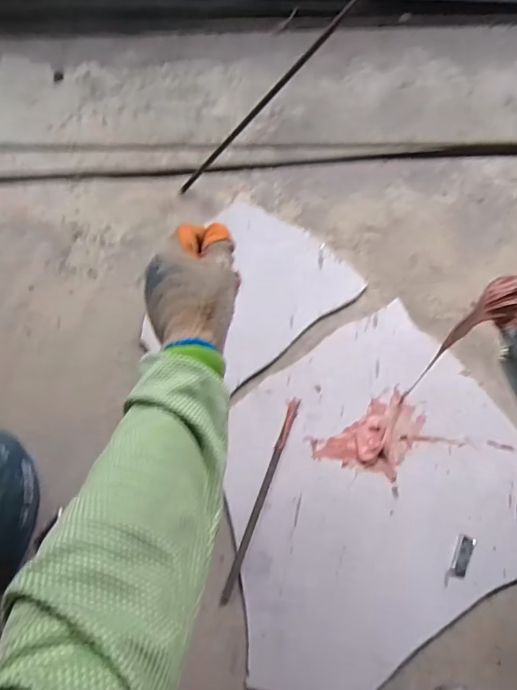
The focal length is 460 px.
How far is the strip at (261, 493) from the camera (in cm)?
62.4
